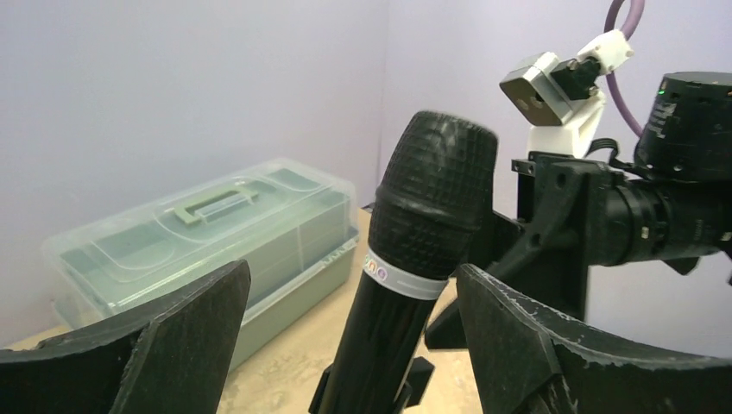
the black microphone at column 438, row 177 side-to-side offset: 32 millimeters to the right.
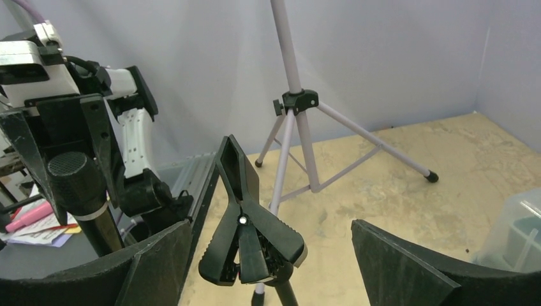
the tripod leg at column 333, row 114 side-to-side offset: 103 millimeters to the right.
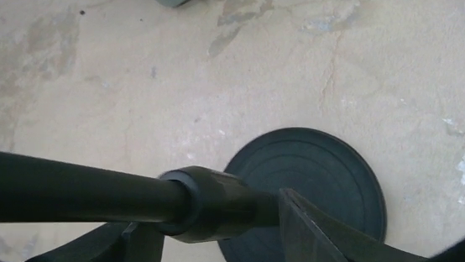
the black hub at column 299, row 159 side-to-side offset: 49 millimeters to the right.
